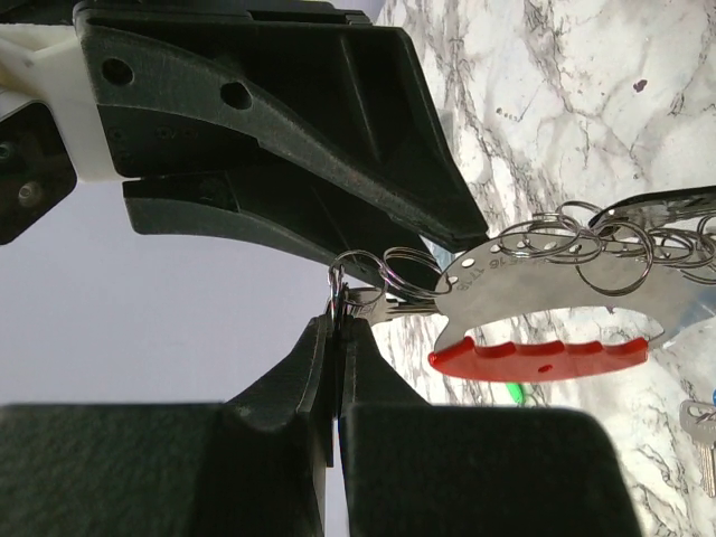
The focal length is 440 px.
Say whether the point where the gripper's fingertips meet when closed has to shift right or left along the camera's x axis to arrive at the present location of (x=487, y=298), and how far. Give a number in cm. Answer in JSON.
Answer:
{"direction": "right", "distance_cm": 5.1}

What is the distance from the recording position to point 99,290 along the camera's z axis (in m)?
0.670

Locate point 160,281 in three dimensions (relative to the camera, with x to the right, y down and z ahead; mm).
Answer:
(-325, 12, 704)

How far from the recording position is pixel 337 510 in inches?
2.63

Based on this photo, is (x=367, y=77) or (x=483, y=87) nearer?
(x=367, y=77)

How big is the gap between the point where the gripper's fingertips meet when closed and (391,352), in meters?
0.562

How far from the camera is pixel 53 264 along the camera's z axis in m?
0.661

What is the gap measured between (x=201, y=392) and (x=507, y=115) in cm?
57.3

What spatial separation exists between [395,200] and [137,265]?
681mm

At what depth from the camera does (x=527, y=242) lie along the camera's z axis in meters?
0.141

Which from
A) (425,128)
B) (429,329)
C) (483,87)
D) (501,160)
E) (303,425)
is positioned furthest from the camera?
(429,329)

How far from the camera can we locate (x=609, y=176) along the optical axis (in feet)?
1.032

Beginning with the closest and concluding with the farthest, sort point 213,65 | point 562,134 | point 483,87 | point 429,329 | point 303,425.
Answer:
point 303,425, point 213,65, point 562,134, point 483,87, point 429,329

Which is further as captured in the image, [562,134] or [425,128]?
[562,134]

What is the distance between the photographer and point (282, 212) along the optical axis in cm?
16.1

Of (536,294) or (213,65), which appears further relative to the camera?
(536,294)

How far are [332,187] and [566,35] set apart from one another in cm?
30.0

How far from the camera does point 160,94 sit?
0.125 metres

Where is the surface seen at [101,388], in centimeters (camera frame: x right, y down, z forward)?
(-37.9, 16.7, 63.2)

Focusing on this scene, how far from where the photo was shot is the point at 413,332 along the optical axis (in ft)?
2.039

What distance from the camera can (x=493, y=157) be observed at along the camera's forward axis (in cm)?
44.4

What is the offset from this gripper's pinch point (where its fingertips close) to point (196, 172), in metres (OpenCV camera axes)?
(-0.057, -0.058, 0.019)

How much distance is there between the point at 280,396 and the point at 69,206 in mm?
769

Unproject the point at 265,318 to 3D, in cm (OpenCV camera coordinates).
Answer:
(-16.3, 7.5, 74.4)

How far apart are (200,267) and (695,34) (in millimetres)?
678

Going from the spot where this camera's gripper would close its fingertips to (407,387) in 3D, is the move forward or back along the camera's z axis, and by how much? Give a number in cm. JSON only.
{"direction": "back", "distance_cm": 6.0}
